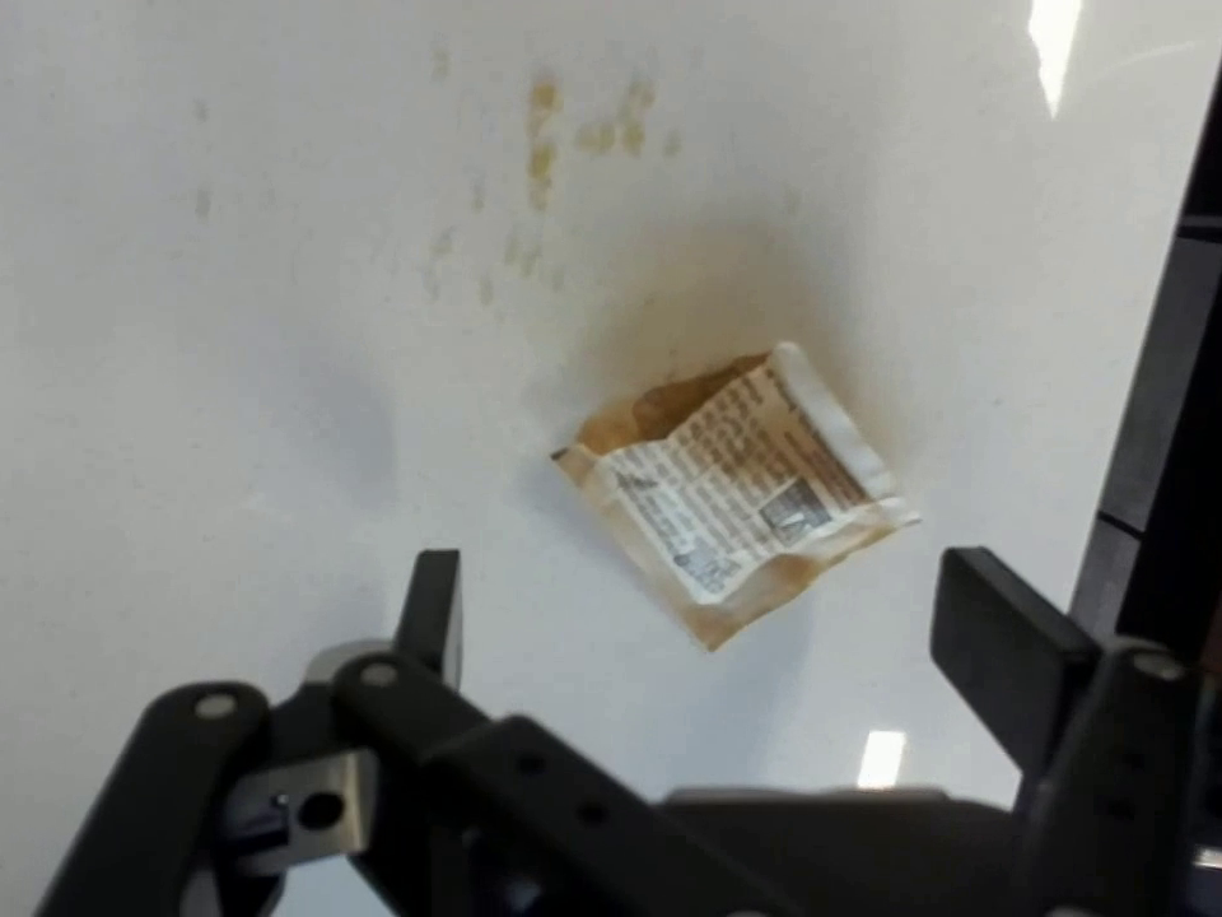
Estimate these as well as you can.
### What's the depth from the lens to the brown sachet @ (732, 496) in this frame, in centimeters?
16.8 centimeters, roughly.

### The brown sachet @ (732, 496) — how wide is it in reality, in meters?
Something like 0.048 meters.

